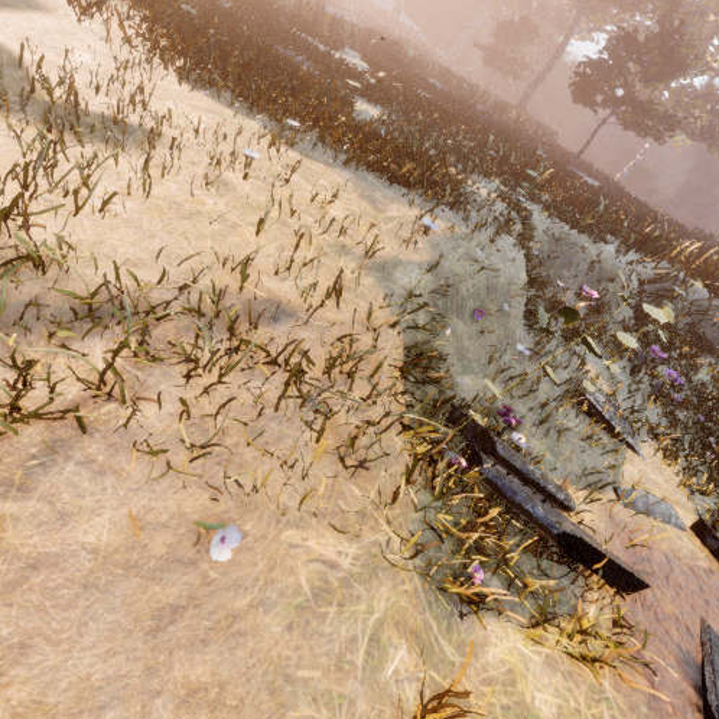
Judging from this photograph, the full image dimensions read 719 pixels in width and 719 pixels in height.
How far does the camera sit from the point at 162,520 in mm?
2913

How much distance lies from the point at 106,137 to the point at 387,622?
5111mm

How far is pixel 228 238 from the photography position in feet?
14.5

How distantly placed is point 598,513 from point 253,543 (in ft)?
13.5

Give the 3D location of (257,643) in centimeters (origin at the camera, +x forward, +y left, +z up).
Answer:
(268, 54, -152)

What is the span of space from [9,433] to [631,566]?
220 inches

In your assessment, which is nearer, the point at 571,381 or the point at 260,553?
the point at 260,553

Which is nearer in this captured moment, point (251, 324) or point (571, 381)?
point (251, 324)

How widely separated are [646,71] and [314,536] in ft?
104

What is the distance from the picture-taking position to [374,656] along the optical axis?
9.34 feet

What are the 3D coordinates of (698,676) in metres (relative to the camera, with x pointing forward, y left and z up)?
(4.24, -3.03, -2.81)

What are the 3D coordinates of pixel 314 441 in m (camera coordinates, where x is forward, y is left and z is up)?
(3.53, 0.33, -0.59)

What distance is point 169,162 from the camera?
4.77 metres

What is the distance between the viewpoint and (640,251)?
1438 cm

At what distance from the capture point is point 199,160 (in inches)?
210

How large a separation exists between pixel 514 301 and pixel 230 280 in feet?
15.6

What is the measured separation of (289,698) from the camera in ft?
8.37

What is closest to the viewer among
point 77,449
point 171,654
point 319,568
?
point 171,654

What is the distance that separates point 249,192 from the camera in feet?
17.1

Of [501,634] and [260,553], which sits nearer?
[260,553]

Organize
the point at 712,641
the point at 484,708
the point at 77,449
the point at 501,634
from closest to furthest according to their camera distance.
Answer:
the point at 77,449
the point at 484,708
the point at 501,634
the point at 712,641

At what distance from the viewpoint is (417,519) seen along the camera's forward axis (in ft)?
11.4

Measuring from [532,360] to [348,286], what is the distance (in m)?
4.15
